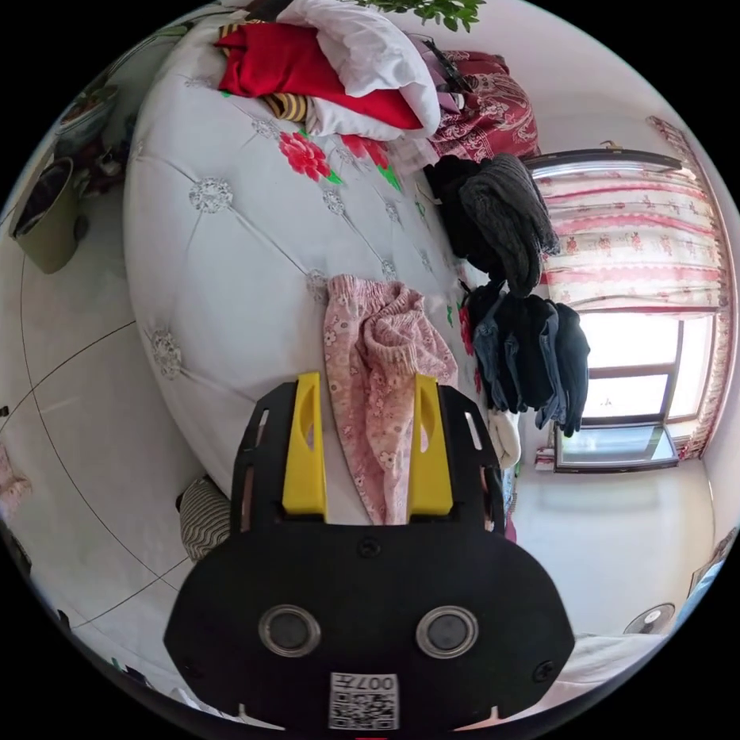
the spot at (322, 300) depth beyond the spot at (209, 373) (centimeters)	7.7
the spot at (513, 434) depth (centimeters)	76.7
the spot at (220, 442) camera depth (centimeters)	14.5
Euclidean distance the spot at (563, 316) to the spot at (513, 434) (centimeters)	48.9
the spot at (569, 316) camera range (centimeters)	52.4
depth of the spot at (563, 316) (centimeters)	53.2
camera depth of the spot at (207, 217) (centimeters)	12.7
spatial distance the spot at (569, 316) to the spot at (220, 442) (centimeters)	86.9
